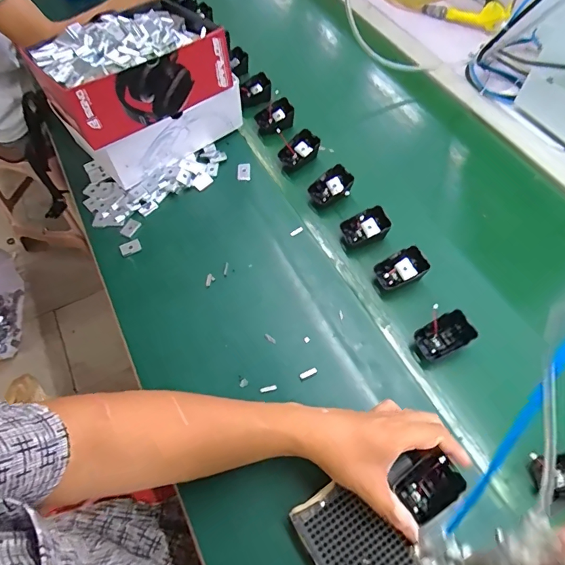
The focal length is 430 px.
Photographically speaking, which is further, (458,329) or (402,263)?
(402,263)

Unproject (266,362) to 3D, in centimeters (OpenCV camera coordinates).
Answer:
(-2.0, 10.0, 54.7)

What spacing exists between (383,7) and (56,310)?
48.74 inches

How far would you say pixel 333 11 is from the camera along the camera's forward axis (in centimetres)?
107.8

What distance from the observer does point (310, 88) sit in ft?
3.406

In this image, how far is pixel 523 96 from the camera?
28.41 inches

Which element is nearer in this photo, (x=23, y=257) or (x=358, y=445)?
(x=358, y=445)

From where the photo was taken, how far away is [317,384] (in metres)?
0.523

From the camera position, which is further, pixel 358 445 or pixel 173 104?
pixel 173 104

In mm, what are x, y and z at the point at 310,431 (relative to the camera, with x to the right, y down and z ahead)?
(27, 143, 423)

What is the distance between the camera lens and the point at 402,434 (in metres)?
0.428

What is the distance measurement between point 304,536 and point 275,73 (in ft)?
3.084

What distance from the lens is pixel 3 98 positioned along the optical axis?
93.3 cm

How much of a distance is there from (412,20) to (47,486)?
3.675 ft

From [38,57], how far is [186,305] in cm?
41.4

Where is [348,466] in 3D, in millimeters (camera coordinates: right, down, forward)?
(63, 176, 422)

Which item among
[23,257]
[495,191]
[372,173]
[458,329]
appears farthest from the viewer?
[23,257]

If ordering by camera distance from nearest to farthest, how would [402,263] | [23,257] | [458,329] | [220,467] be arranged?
[220,467] < [458,329] < [402,263] < [23,257]

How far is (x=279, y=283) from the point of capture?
23.54 inches

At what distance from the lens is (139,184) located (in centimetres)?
66.8

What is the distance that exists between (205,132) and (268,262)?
256mm

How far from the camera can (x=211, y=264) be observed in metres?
0.612

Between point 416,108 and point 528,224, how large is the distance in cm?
30.7
